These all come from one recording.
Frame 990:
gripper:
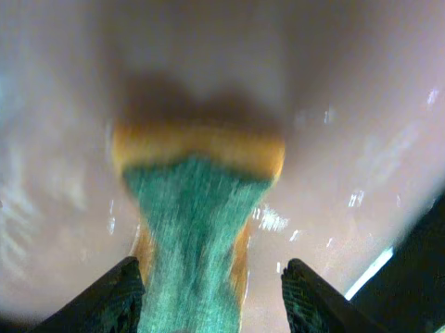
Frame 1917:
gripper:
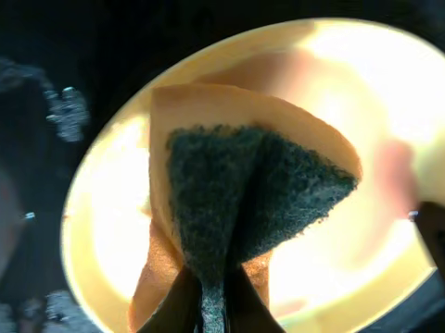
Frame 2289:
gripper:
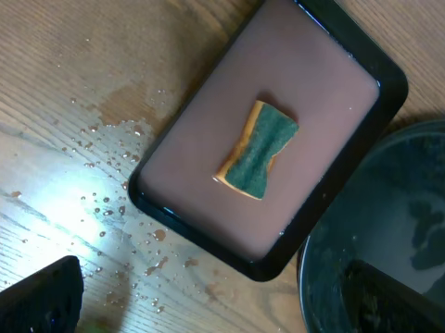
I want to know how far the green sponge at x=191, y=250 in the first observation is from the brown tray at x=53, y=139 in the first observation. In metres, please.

0.062

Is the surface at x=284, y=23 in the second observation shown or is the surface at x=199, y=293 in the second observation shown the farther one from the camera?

surface at x=284, y=23 in the second observation shown

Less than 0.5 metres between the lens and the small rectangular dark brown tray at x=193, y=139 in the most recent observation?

yes

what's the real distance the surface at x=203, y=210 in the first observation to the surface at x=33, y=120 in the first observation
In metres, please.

0.064

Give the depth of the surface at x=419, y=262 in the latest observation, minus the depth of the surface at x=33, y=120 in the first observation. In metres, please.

0.311

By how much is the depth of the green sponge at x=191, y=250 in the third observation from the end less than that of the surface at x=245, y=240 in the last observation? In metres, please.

0.235

